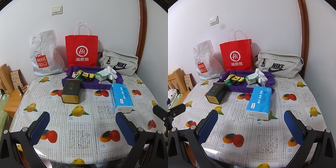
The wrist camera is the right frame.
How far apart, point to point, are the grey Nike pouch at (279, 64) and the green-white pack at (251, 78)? Looks like 23.2 cm.
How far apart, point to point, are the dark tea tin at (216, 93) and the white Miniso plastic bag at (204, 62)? Looks like 31.7 cm.
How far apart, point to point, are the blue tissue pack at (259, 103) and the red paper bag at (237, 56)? Looks like 41.0 cm.
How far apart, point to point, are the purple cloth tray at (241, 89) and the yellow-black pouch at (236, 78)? Looks like 12.8 cm.
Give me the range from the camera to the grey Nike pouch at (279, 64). Close to 52.5 cm.
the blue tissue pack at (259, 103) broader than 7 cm Yes
